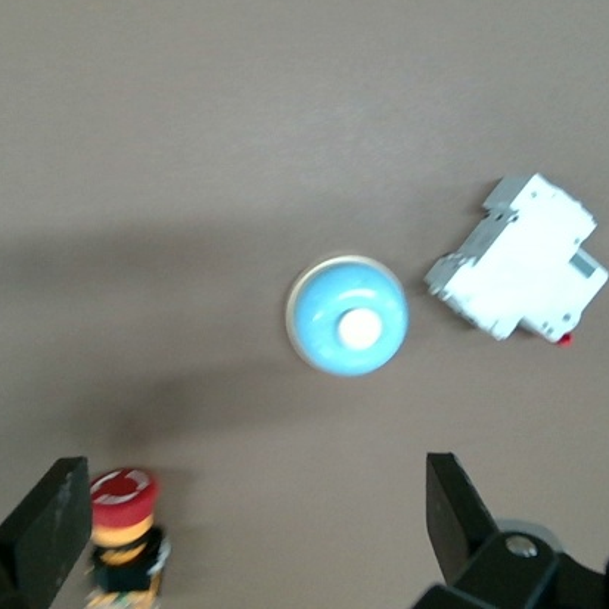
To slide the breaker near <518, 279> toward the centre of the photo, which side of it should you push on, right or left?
right
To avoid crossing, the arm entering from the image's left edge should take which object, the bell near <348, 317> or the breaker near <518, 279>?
the bell
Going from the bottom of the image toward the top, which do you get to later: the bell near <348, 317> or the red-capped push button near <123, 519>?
the bell
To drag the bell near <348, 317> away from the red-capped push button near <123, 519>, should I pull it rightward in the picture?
yes
